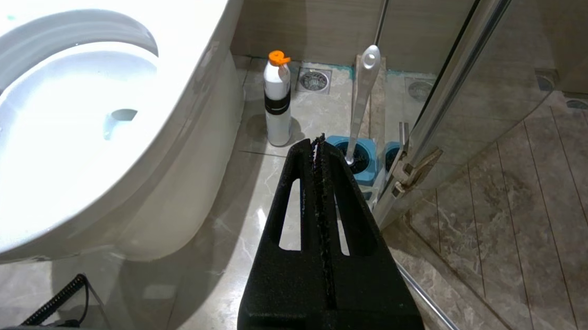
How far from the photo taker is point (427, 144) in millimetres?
415

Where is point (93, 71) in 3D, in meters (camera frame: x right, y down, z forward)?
(-0.377, -0.176, 0.609)

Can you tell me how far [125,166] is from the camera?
1.266ft

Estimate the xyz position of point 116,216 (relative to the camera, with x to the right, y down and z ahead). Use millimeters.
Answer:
(-237, 69, 434)

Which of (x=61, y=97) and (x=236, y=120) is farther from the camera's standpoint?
(x=236, y=120)

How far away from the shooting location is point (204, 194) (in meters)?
0.76

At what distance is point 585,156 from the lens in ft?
2.86

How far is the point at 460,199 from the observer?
31.37 inches

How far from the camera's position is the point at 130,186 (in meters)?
0.41

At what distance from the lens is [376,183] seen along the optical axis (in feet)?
2.10

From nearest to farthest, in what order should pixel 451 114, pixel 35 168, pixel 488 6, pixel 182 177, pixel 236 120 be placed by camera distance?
1. pixel 488 6
2. pixel 451 114
3. pixel 35 168
4. pixel 182 177
5. pixel 236 120

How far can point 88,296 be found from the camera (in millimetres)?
701

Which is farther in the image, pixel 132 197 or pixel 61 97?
pixel 61 97

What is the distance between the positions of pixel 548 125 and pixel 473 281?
519mm

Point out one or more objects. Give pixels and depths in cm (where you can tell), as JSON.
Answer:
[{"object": "brush", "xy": [364, 91]}, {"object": "orange cap", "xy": [278, 57]}, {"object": "glass shower door", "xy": [459, 68]}, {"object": "bowl", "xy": [189, 36], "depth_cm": 50.4}]

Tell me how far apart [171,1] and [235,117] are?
0.40 meters

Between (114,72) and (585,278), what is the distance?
1029 mm

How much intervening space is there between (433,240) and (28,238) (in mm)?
712
